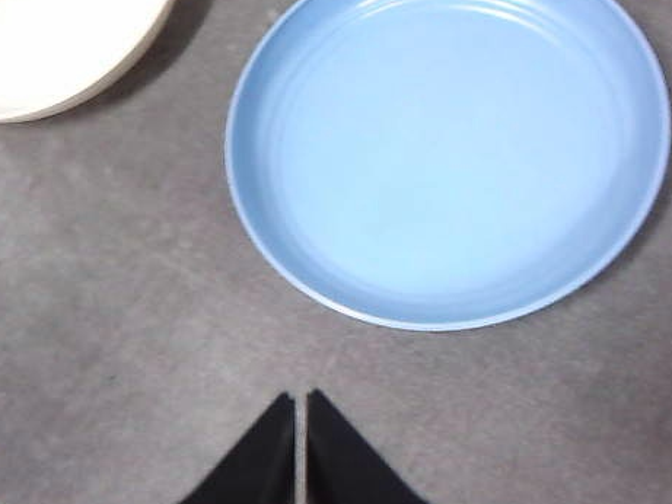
Q1. In the gripper's frame, what is the left/right and up/down move toward the white plate at pixel 37,9?
A1. The end effector points straight at the white plate at pixel 37,9 after shifting 16.3 cm left and 6.6 cm up.

Q2. How far is the white plate at pixel 37,9 beyond where the jaws currently end, along the gripper axis?
A2. Along the gripper's pointing direction, the white plate at pixel 37,9 lies ahead of the fingertips by 33.8 cm.

Q3. how much left or right till im lined up with the blue plate at pixel 449,136
A3. The lateral offset of the blue plate at pixel 449,136 from the gripper fingertips is 7.5 cm right.

